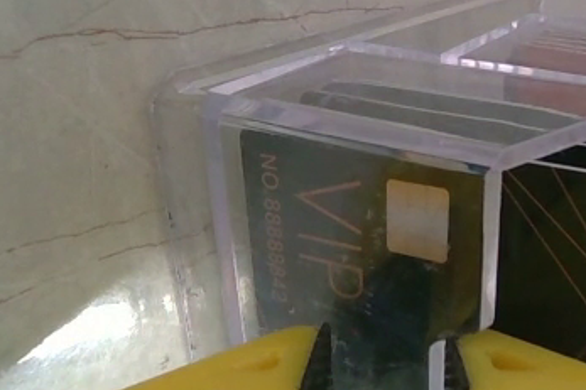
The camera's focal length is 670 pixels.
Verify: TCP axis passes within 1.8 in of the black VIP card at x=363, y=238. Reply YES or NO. YES
